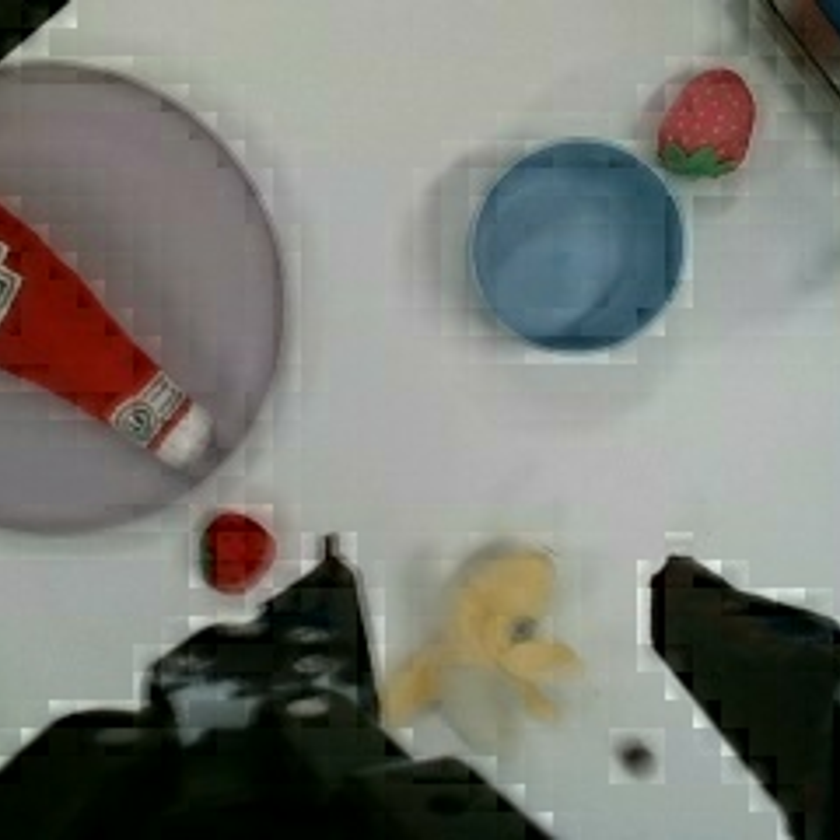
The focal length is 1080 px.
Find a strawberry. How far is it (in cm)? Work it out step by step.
Location: (708, 120)
Opposite edges: (705, 71), (705, 176)
Apparent span = 176 - 71 = 105 px
Actual span ≈ 5.5 cm
Depth = focal length × actual span / apparent span = 1080 × 5.5 / 105 = 56.6 cm
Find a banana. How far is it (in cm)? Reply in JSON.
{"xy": [491, 638], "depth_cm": 59.5}
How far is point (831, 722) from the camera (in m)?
0.126
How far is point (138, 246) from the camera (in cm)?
58.6
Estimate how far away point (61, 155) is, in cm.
58.9
